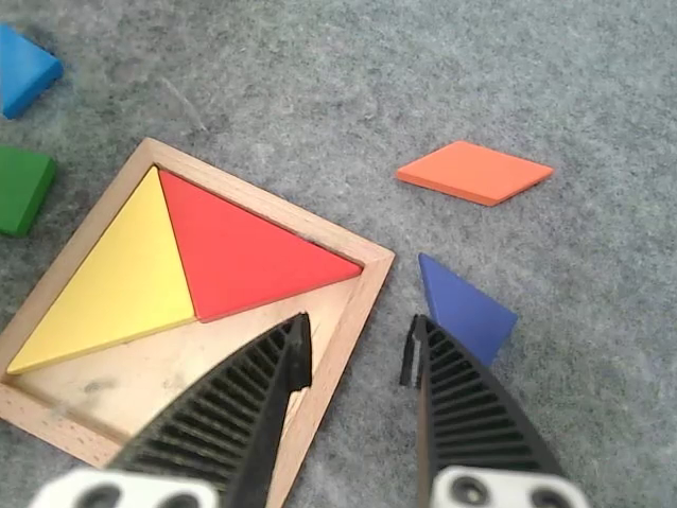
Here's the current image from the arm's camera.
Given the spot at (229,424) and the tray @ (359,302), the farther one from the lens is the tray @ (359,302).
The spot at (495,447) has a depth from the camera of 85 mm.
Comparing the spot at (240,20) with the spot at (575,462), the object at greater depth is the spot at (240,20).
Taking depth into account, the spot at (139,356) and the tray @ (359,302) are 91 mm apart.
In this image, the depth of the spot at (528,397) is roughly 204 mm.
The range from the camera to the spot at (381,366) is 202 mm.
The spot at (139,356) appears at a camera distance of 192 mm.
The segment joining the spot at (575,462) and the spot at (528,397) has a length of 30 mm.
